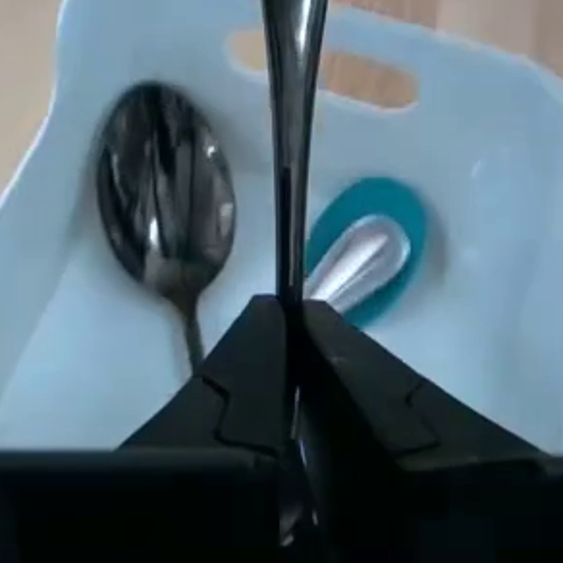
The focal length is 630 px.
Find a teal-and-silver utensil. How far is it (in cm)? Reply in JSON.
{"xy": [359, 255], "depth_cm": 20.3}
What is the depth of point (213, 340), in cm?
20.1
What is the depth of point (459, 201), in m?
0.204
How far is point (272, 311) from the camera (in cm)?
9.6
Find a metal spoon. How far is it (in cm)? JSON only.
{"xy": [166, 207], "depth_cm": 19.5}
